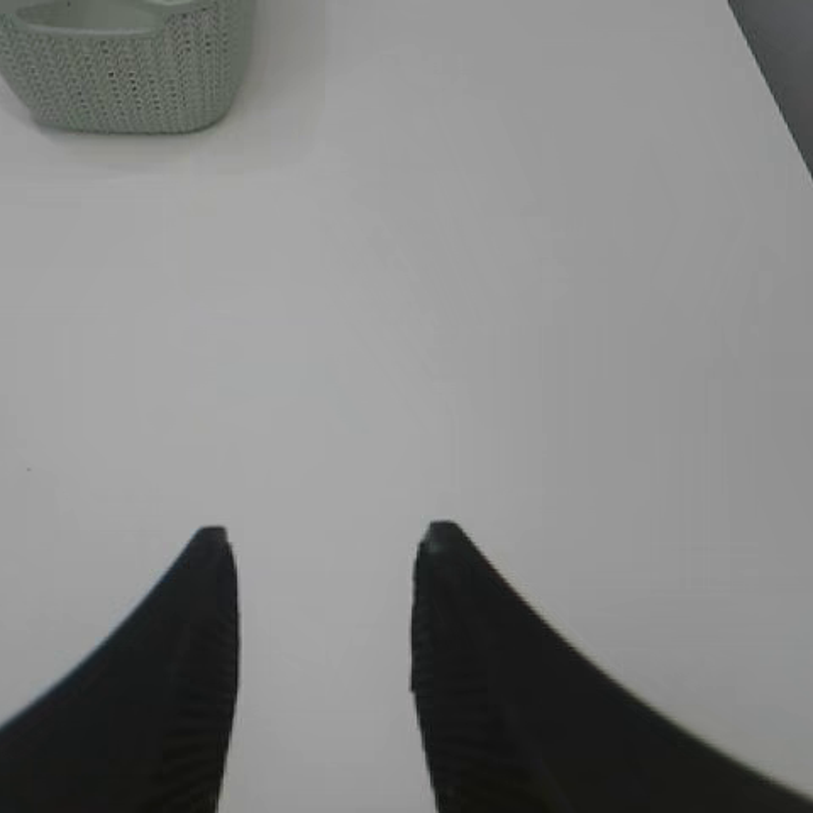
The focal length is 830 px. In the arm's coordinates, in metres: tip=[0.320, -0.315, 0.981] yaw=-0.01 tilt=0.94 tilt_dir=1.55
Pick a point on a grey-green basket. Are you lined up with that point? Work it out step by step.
Grey-green basket: at (100, 66)
Where the gripper would land if it went straight down: (301, 730)
Gap right in the image: about -0.107 m
Gap up in the image: about 0.327 m
Image right, in the arm's axes = (cos(yaw), sin(yaw)) = (cos(-0.01), sin(-0.01)) = (1.000, -0.010)
Image up, in the arm's axes = (-sin(yaw), cos(yaw)) = (0.010, 1.000)
Move = gap right * image right + gap up * image up = -0.107 * (1.000, -0.010) + 0.327 * (0.010, 1.000) = (-0.104, 0.328) m
New position = tip + move = (0.320, -0.315) + (-0.104, 0.328) = (0.216, 0.013) m
Distance to move = sqrt((-0.104)^2 + 0.328^2) = 0.344 m
Lined up (within 0.02 m)? 0.344 >= 0.02, so no
